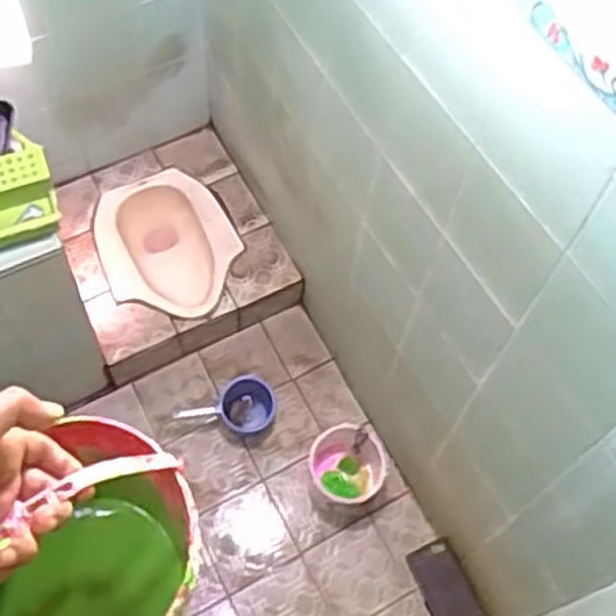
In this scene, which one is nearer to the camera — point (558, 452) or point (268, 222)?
point (558, 452)

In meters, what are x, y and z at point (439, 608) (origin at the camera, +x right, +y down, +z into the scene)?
(0.328, 0.738, 2.243)

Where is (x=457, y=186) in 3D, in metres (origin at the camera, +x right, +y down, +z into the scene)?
(0.252, -0.207, 1.395)

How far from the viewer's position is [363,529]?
2320mm

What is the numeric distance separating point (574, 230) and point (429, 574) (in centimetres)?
137.8

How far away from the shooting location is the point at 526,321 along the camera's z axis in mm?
1389

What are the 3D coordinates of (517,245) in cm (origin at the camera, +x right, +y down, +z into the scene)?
(32.5, -10.2, 130.5)

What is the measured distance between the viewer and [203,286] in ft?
8.08

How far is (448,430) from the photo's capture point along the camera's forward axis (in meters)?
1.96

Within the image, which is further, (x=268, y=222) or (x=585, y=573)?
(x=268, y=222)

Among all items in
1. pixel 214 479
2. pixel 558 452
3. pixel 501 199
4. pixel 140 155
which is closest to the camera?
pixel 501 199

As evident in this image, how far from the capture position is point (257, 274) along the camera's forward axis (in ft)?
8.08

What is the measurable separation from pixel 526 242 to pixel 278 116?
1.03 meters

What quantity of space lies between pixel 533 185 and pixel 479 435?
2.467ft

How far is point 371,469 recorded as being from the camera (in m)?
2.33

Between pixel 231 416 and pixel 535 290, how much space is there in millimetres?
1254

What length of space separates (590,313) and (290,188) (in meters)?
1.26

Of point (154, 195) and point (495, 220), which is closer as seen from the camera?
point (495, 220)

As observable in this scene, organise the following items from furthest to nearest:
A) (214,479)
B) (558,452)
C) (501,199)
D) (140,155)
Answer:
(140,155) → (214,479) → (558,452) → (501,199)

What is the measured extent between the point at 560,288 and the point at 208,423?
137.1 centimetres

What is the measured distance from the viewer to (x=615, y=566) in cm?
148.0

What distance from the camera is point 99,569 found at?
0.77 metres

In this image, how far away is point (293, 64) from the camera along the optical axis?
6.130ft
